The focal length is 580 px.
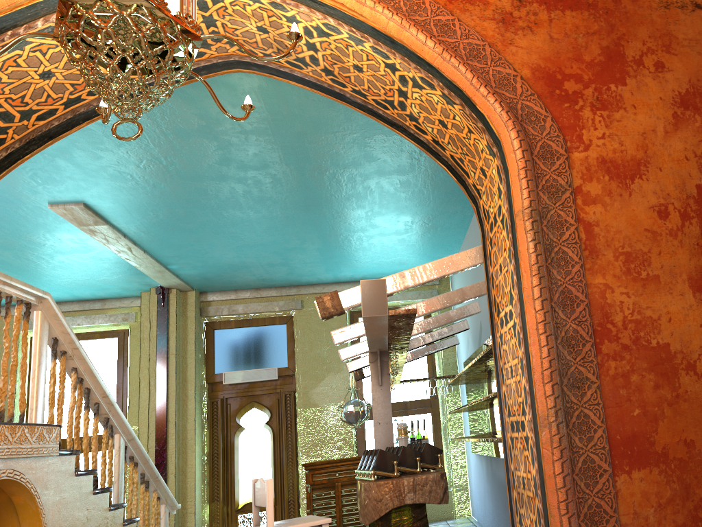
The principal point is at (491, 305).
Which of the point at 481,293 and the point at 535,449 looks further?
the point at 481,293

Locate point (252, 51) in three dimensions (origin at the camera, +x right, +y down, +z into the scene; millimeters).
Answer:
(-1750, -1825, 4195)

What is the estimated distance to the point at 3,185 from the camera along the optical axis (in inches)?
230

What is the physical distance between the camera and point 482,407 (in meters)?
8.07

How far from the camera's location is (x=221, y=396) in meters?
10.3

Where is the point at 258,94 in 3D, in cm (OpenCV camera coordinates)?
(-198, -175, 486)

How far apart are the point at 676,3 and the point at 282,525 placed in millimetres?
4728

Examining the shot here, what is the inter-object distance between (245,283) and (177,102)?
18.8ft

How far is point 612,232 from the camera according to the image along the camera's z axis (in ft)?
11.2

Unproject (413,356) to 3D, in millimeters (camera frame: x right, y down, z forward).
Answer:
(-1211, 794, 9080)

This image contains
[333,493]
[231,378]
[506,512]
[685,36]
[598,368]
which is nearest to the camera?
[598,368]

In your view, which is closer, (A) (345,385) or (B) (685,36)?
(B) (685,36)

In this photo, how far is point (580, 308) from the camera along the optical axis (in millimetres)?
3266

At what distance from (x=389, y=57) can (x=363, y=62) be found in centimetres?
29

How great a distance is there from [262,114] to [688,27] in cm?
357

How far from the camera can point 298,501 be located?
1013cm

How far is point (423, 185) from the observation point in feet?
23.1

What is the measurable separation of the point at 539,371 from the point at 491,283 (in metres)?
1.24

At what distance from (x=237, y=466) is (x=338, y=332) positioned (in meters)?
6.02

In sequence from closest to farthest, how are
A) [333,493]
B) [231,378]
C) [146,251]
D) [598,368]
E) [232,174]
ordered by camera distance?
[598,368], [232,174], [146,251], [333,493], [231,378]

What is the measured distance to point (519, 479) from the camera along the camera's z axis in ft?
12.2

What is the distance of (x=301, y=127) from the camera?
5448 mm

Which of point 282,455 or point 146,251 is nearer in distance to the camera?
point 146,251
